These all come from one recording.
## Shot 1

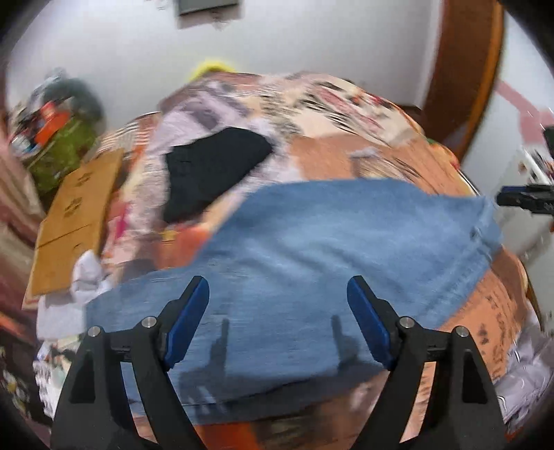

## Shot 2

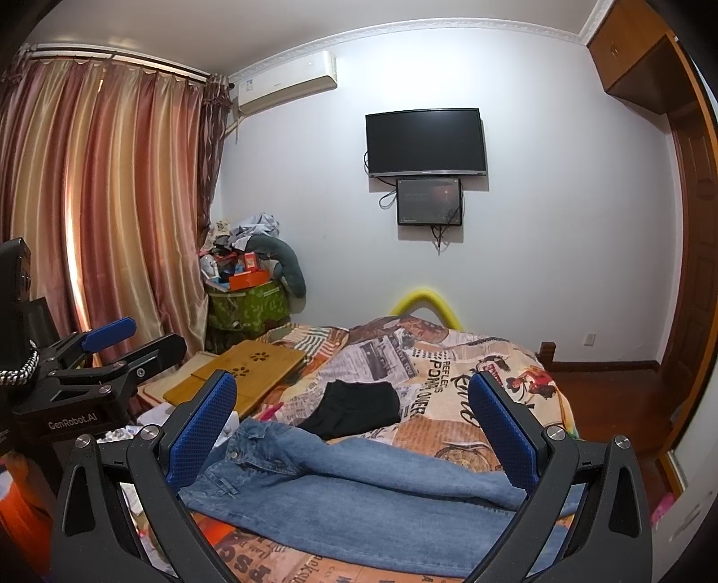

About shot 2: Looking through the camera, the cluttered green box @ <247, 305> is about 172.0 centimetres away.
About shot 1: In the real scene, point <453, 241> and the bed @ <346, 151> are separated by 25.3 centimetres, point to point.
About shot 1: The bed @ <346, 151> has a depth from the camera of 37.9 centimetres.
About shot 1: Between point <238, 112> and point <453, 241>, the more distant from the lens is point <238, 112>.
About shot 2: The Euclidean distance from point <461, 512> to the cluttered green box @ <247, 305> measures 167.0 centimetres.
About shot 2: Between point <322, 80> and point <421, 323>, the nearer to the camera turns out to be point <421, 323>.
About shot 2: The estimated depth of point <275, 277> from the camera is 190.9 centimetres.
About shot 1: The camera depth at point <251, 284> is 20.1 centimetres.
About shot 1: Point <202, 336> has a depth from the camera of 17.1 centimetres.
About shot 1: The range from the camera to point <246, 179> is 38.5 centimetres.
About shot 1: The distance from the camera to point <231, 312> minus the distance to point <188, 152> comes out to -27.9 centimetres.
